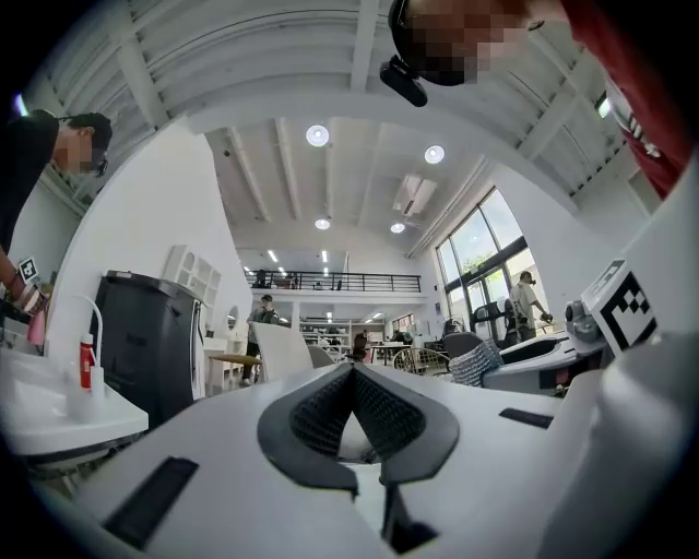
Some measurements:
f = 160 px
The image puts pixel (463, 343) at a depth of six hundred thirty-seven millimetres.
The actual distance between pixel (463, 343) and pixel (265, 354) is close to eight hundred eighty-nine millimetres.
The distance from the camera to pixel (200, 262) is one thousand nine hundred seventy-seven millimetres.
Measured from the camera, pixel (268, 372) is five hundred ninety-five millimetres away.
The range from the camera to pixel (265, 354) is six hundred forty-one millimetres.
